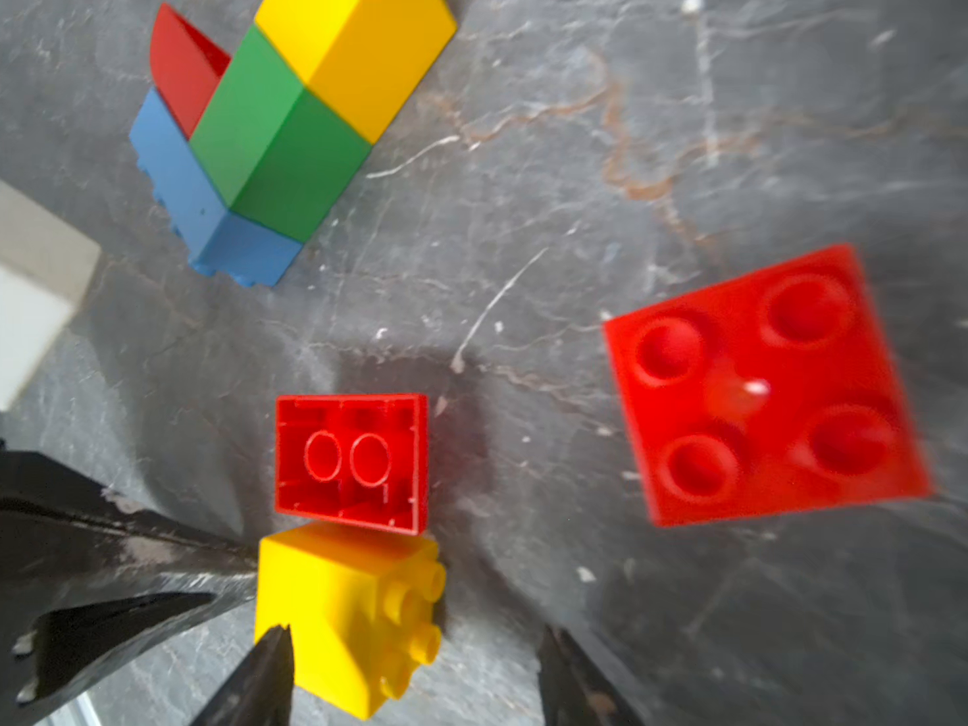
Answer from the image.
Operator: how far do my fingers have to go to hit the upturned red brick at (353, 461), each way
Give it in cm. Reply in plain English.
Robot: You'd move 1.9 cm to the left, 2.2 cm up and 3.4 cm forward.
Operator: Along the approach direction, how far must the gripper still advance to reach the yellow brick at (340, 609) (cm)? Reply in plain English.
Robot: 0.9 cm or so.
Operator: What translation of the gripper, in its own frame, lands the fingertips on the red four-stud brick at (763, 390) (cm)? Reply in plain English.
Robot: Head 4.6 cm to the right, 6.1 cm up and 0.8 cm back.
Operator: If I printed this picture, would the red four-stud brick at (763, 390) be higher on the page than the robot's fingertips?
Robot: Yes.
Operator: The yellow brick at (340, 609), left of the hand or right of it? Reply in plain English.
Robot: Left, that's it.
